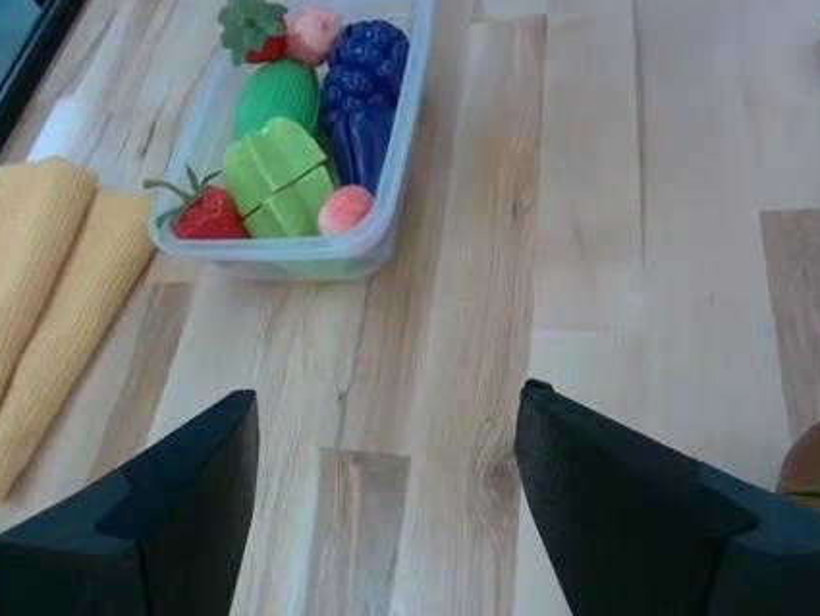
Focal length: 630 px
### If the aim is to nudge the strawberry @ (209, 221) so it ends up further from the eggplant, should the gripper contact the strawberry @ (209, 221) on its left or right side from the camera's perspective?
right

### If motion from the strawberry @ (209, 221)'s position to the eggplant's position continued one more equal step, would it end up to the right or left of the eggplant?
right

